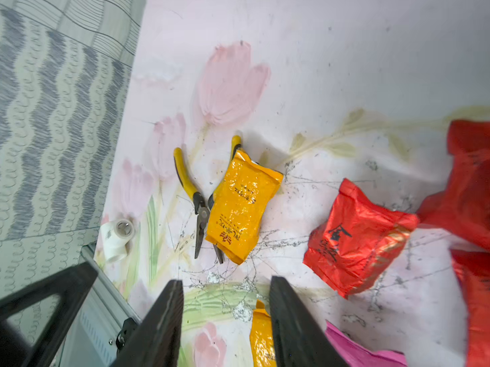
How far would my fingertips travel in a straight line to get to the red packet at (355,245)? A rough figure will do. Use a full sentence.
Right now, the red packet at (355,245) is 5 in from the gripper tips.
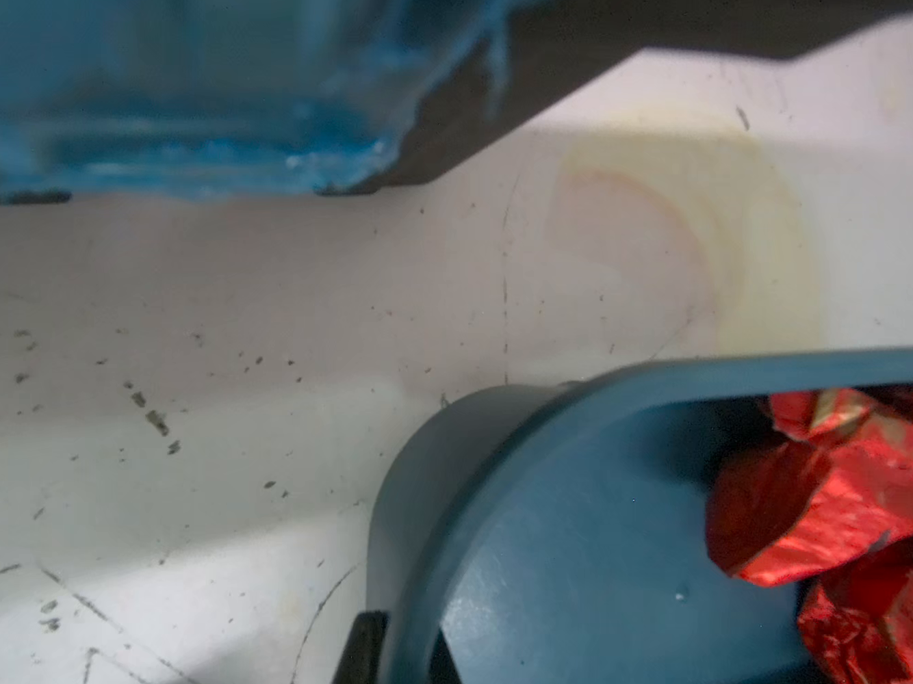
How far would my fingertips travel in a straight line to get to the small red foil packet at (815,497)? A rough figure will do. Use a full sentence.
Right now, the small red foil packet at (815,497) is 4 in from the gripper tips.
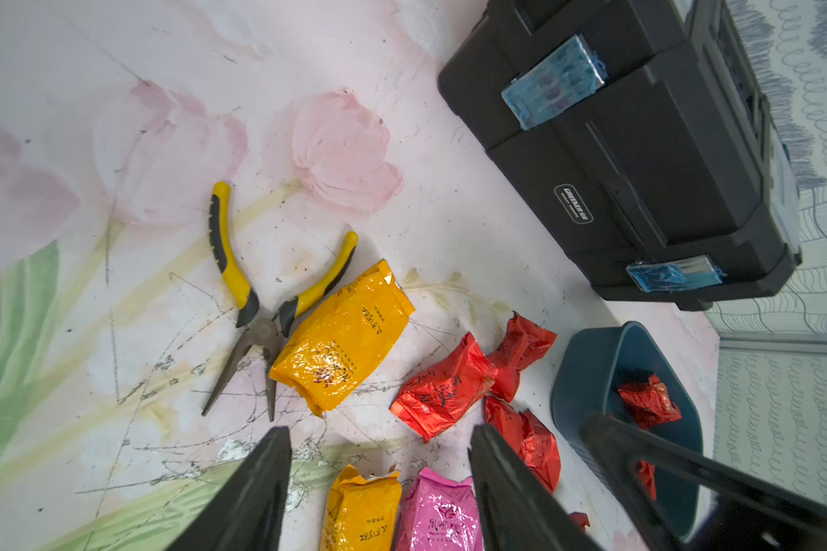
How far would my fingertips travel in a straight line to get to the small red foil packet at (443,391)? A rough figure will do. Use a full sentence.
Right now, the small red foil packet at (443,391) is 7 in from the gripper tips.
